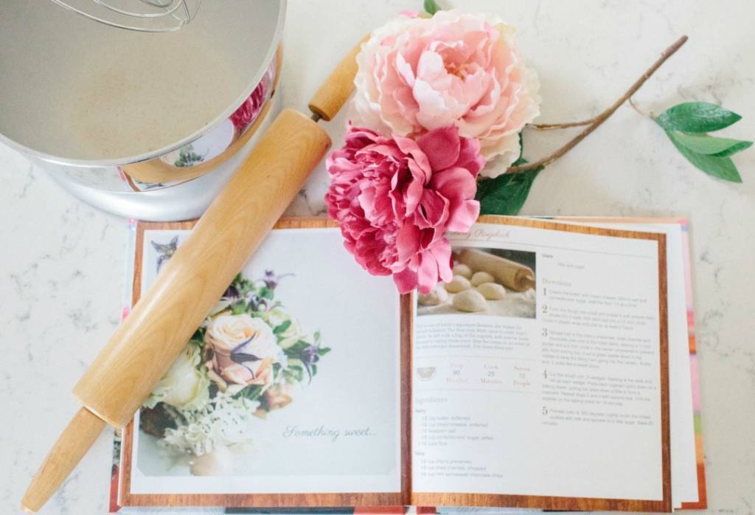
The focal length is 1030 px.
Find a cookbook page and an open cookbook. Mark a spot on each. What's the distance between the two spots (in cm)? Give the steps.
Cookbook page: at (543, 371), depth ≈ 72.7 cm
Open cookbook: at (428, 379), depth ≈ 72.1 cm
Offset across the image ≈ 8.2 cm
Depth offset = 72.7 − 72.1 = 0.6 cm
Straight-line distance = √(offset across the image² + depth offset²) = √(8.2² + 0.6²) = 8.2 cm
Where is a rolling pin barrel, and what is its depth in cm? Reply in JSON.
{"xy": [202, 268], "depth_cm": 71.4}
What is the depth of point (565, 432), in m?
0.725
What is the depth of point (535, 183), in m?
0.773
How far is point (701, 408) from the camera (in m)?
0.752
